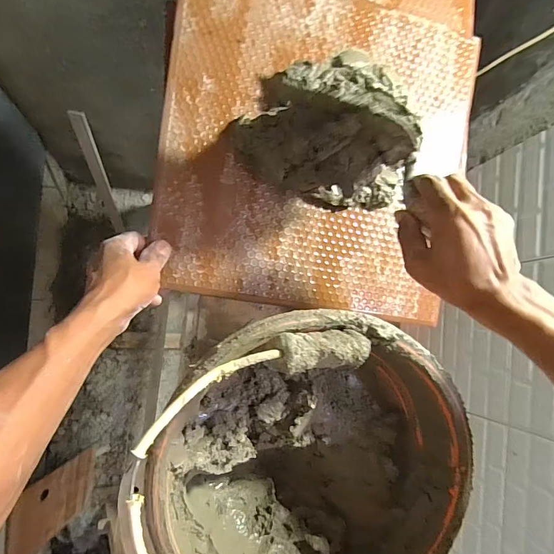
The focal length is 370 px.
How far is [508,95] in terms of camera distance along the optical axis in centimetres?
112.4

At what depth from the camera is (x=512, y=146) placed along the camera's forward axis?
108.4 centimetres

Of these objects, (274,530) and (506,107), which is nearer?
(274,530)

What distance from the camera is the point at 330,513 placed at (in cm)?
36.2

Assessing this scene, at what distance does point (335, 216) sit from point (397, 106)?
0.158 m

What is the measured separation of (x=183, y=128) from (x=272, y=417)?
340mm

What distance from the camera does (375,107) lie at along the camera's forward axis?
50.6cm

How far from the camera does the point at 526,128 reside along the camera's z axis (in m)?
1.049

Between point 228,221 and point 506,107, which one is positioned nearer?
point 228,221

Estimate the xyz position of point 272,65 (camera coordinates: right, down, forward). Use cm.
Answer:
(-0.8, -25.2, 48.9)

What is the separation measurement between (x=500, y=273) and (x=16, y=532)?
1395 millimetres

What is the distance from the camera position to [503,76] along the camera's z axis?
1.163 m

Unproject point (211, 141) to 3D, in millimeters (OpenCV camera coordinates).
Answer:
(-80, -155, 460)

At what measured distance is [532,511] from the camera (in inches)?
33.07

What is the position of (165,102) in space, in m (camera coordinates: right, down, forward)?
(-0.130, -0.196, 0.450)

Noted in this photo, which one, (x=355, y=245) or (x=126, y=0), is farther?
(x=126, y=0)

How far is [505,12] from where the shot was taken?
1.168m

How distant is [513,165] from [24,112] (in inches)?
51.19

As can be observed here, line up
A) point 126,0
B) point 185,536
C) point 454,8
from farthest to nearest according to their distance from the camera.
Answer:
1. point 126,0
2. point 454,8
3. point 185,536

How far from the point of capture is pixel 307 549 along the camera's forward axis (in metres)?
0.340

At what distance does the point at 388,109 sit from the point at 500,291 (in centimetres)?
29.7

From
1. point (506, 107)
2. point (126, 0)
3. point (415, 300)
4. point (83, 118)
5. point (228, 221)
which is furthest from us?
point (506, 107)

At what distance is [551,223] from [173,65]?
889mm
